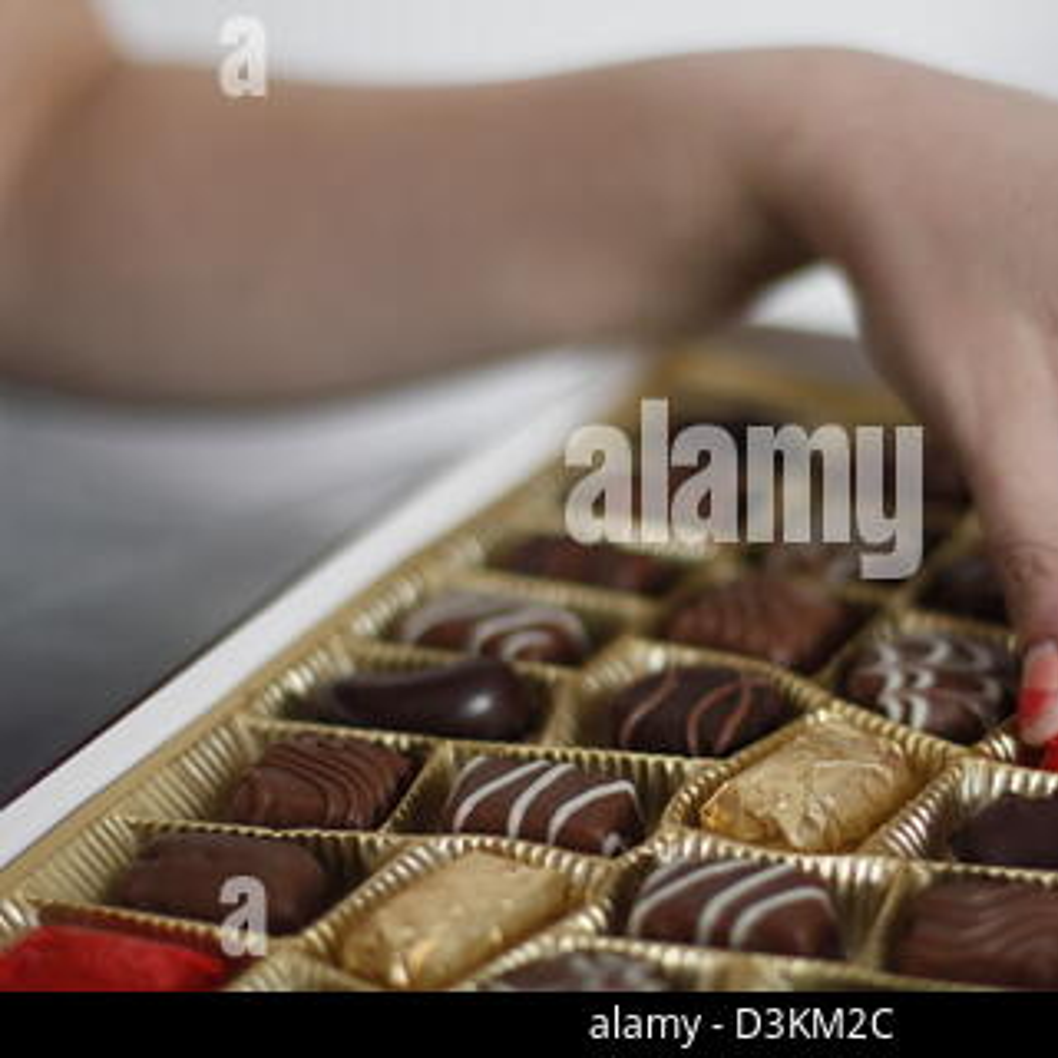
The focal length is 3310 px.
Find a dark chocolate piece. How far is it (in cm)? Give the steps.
Pixel: (434, 702)
Edges: (315, 699), (537, 702)
Span in the image = √((537 − 315)² + (702 − 699)²) = 222 px
True span ≈ 3.6 cm
Depth = focal length × true span / span in the image = 3310 × 3.6 / 222 = 53.7 cm
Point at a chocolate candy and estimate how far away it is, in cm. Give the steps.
Pixel: (454, 920)
Edges: (342, 963), (563, 877)
Span in the image = √((563 − 342)² + (963 − 877)²) = 237 px
True span ≈ 3.4 cm
Depth = focal length × true span / span in the image = 3310 × 3.4 / 237 = 47.5 cm
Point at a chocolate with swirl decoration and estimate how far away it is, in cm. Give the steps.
Pixel: (738, 907)
Edges: (636, 897), (834, 917)
Span in the image = √((834 − 636)² + (917 − 897)²) = 199 px
True span ≈ 2.8 cm
Depth = focal length × true span / span in the image = 3310 × 2.8 / 199 = 46.6 cm
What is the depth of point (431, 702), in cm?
53.7
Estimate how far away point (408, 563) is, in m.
0.592
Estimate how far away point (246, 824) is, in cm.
51.0
